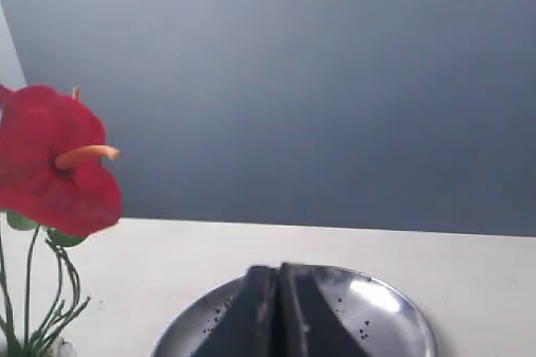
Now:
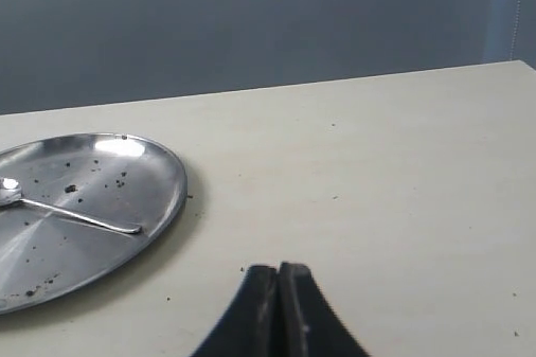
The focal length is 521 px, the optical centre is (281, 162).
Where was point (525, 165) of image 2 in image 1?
out of view
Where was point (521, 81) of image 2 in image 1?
out of view
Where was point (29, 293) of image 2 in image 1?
out of view
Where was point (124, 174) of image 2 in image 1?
[368, 323]
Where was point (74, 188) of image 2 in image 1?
hidden
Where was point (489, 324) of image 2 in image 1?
out of view
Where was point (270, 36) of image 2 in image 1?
[520, 161]
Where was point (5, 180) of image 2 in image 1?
hidden
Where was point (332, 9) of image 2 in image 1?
out of view
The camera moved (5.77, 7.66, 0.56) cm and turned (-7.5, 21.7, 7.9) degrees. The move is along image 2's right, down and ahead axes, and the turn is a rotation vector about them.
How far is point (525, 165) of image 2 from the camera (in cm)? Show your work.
In image 1: out of view, so can't triangulate
Depth by eye ≈ 47.8 cm
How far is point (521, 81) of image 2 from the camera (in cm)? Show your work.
In image 1: out of view, so can't triangulate
Depth by eye ≈ 62.4 cm
